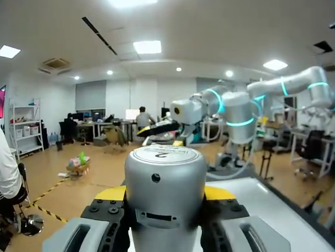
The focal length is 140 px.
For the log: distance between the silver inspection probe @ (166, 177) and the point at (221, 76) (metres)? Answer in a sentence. A straight line from the silver inspection probe @ (166, 177) to the point at (221, 76) would be 5.38 meters long.
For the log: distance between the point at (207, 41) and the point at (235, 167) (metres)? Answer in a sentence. A straight line from the point at (207, 41) to the point at (235, 167) would be 2.53 meters long.
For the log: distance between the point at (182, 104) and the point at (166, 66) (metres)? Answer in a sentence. A straight line from the point at (182, 104) to the point at (166, 66) would be 3.97 meters long.
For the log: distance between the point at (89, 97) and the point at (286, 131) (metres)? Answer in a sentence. A straight line from the point at (89, 97) to the point at (286, 131) would be 7.06 meters long.
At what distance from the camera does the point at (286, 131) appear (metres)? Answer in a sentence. Relative to the camera, the point at (286, 131) sits at a depth of 3.24 meters.
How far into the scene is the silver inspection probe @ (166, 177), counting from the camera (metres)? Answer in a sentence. The range from the camera to the silver inspection probe @ (166, 177) is 0.07 meters.
